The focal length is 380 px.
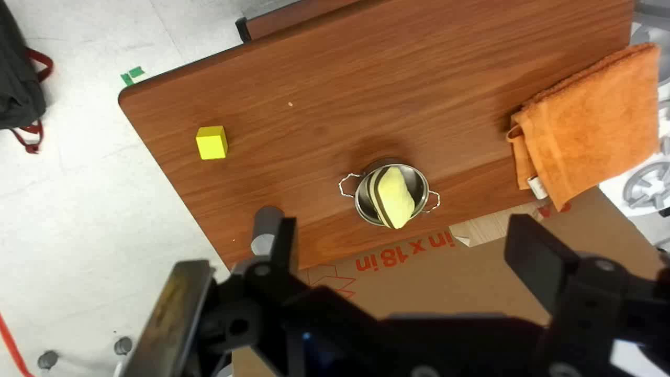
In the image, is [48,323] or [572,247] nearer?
[572,247]

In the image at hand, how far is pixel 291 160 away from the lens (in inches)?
20.26

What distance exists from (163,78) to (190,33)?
0.751m

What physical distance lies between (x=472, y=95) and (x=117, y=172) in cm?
123.8

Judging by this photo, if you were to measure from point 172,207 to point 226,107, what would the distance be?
1.067m

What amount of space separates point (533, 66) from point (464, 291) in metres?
0.310

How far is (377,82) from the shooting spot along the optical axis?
0.466 metres

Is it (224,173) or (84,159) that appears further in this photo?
(84,159)

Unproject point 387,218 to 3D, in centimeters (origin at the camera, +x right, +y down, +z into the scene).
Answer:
(7.0, 3.9, 52.6)

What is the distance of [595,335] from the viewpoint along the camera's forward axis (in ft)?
0.266

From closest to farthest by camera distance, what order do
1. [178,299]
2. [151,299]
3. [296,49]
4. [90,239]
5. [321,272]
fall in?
[178,299], [296,49], [321,272], [90,239], [151,299]

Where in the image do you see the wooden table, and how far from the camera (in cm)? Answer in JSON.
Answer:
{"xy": [417, 183], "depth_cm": 52.7}

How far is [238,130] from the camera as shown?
0.483 meters

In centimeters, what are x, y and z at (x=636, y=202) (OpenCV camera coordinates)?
(46.8, 1.9, 59.8)

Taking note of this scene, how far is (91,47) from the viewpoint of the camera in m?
1.093

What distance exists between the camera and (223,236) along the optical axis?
1.887ft

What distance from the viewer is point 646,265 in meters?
0.489

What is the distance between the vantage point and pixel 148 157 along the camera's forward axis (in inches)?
50.76
